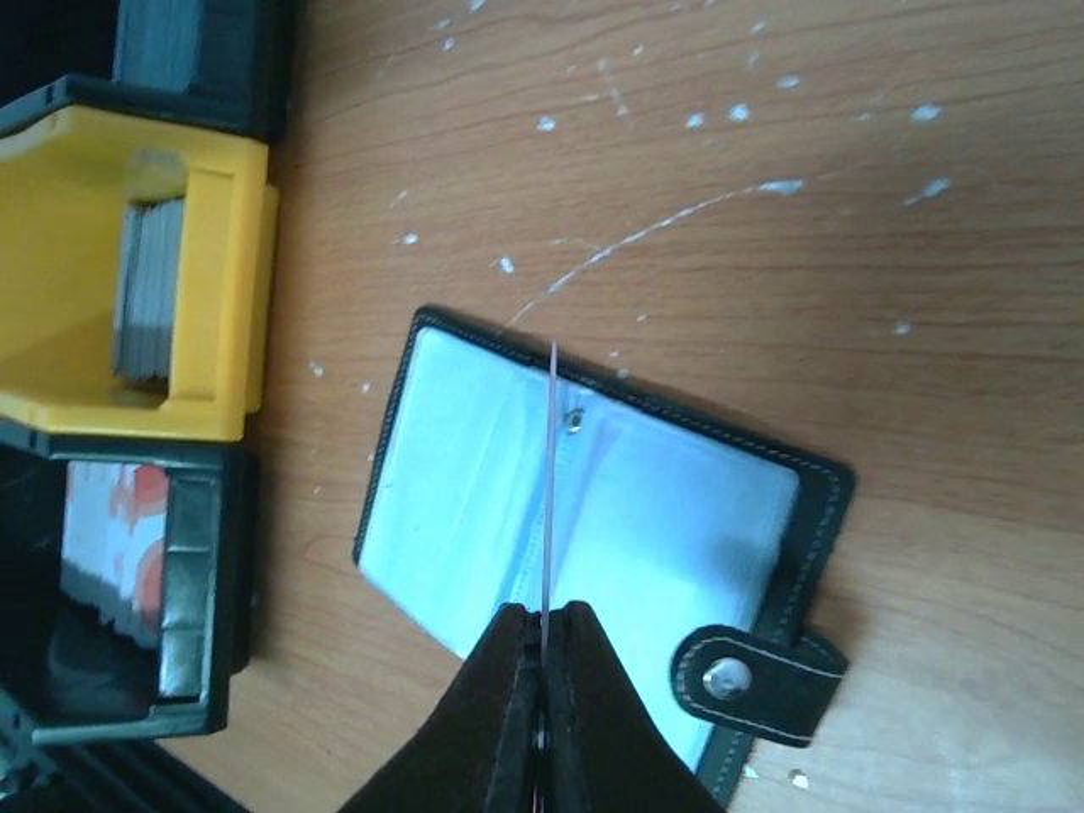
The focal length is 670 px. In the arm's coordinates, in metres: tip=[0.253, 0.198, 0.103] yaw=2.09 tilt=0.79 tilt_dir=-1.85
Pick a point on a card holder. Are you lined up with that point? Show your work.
Card holder: pixel (698, 525)
Going straight down, the gripper lands at: (755, 546)
Gap right in the picture ≈ -0.015 m
Gap up in the picture ≈ 0.004 m
Picture right, in the arm's axes = (cos(yaw), sin(yaw)) = (cos(2.09), sin(2.09)) = (-0.496, 0.868)
Picture up, in the arm's axes = (-sin(yaw), cos(yaw)) = (-0.868, -0.496)
Move = gap right * picture right + gap up * picture up = -0.015 * (-0.496, 0.868) + 0.004 * (-0.868, -0.496) = (0.004, -0.015) m
Goal = tip + move = (0.253, 0.198) + (0.004, -0.015) = (0.257, 0.183) m
Distance to move = sqrt(0.004^2 + (-0.015)^2) = 0.016 m
Lined up (within 0.02 m)? 0.016 < 0.02, so yes
